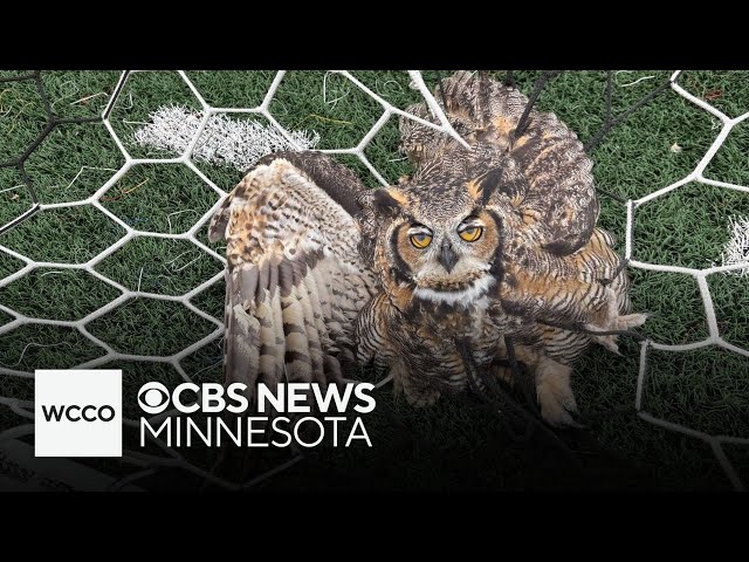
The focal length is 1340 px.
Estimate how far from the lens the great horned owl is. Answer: 4.5 feet.
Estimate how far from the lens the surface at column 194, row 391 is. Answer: 5.0 feet.
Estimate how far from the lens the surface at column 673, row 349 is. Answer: 5.1 feet.
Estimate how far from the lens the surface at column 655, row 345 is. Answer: 5.1 feet.
